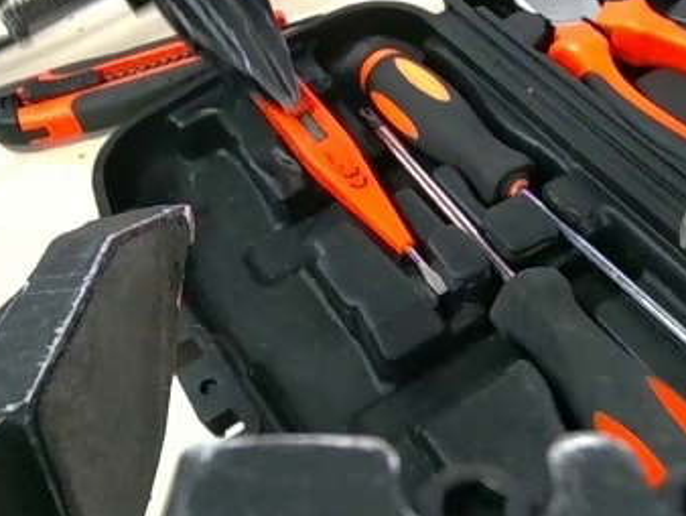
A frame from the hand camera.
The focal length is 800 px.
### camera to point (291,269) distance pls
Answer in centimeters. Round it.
27 cm

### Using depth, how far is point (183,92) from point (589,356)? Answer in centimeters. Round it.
18 cm

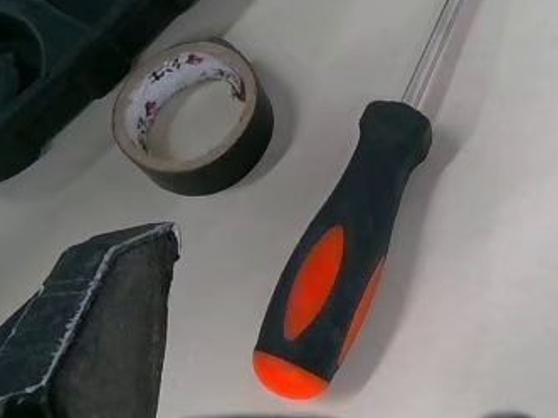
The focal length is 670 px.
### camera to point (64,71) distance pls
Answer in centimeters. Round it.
23 cm

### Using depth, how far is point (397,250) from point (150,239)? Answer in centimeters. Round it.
11 cm

